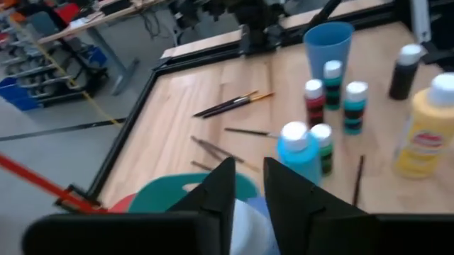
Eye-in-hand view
Moving the white cap at (294, 132) horizontally to reach the yellow bottle at (429, 129): right or left?
A: right B: left
=> A
Horizontal direction for moving the white cap at (294, 132) to the teal bin at (163, 192)? (left/right)
A: left B: right
=> A
Holding the blue bottle at (299, 148) in place, does the gripper have to shift left to align with it horizontally?
A: No B: Yes
=> A
Which direction on screen, down or up, brings the white cap at (294, 132) to the teal bin at (163, 192)?
A: up B: down
=> B
If the blue bottle at (299, 148) were slid to the teal bin at (163, 192), which way would it move in the image, down or up?
A: up B: down
=> B
moving the gripper 300 mm forward: do the fingertips end up short of the yellow bottle at (429, 129)?
A: No B: Yes
=> A
